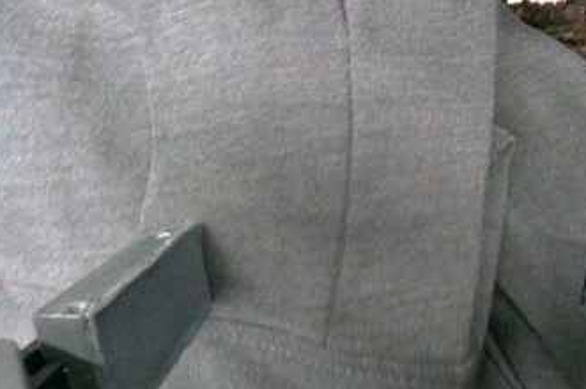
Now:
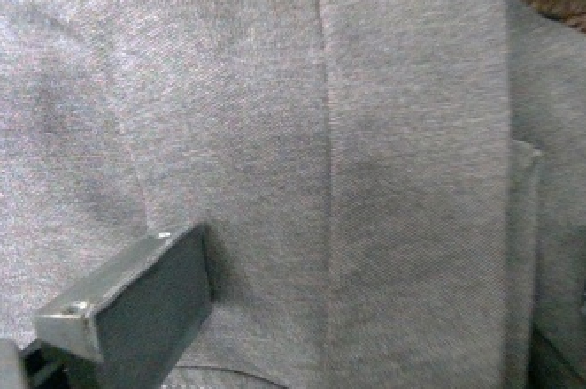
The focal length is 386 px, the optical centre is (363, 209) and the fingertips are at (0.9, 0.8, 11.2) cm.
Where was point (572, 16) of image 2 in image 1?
[550, 25]
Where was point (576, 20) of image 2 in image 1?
[553, 29]
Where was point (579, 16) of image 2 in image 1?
[556, 26]
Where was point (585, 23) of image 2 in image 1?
[560, 33]
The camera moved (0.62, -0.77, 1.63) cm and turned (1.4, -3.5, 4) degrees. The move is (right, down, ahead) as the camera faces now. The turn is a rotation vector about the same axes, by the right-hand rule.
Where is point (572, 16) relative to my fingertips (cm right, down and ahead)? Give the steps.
Same point in image 1: (550, 25)
Lens distortion: small
Without the rotation = (550, 25) rotated by (-1.4, 3.5, -4) degrees = (564, 17)
Parallax in x = 564 - 572 = -8 px, too small to triangulate
Estimated depth: about 12.8 cm
Right of the camera = (x - centre x) * depth / focal length = (572 - 363) * 12.8 / 386 = 6.9 cm
Down from the camera = (y - centre y) * depth / focal length = (16 - 209) * 12.8 / 386 = -6.4 cm
From the fingertips = (right, down, depth) - fingertips = (6.9, -6.4, 12.8) - (0.9, 0.8, 11.2) = (6.0, -7.2, 1.6) cm
Would closing now pinch that exact spot? no
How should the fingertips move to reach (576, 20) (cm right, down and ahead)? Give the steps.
Same point in image 1: (553, 29)
Lens distortion: small
Without the rotation = (553, 29) rotated by (-1.4, 3.5, -4) degrees = (568, 21)
Parallax in x = 568 - 576 = -8 px, too small to triangulate
Estimated depth: about 12.8 cm
Right of the camera: about 7.2 cm
Down from the camera: about -6.4 cm
From the fingertips = (right, down, depth) - fingertips = (7.2, -6.4, 12.8) - (0.9, 0.8, 11.2) = (6.3, -7.2, 1.6) cm
Would closing now pinch that exact spot? no
